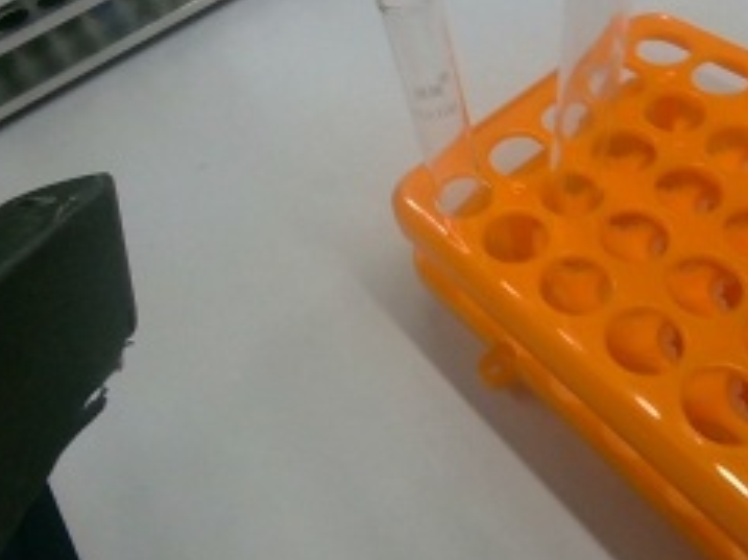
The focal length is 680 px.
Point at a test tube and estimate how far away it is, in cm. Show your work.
Location: (408, 1)
Opposite edges: (408, 101), (460, 90)
Span in pixels = √((460 − 408)² + (101 − 90)²) = 53 px
Physical span ≈ 1.3 cm
Distance = focal length × physical span / span in pixels = 680 × 1.3 / 53 = 16.7 cm
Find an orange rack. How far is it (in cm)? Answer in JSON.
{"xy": [618, 270], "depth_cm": 17.6}
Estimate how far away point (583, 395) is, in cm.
16.4
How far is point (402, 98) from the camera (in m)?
0.31
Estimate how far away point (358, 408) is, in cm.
21.8
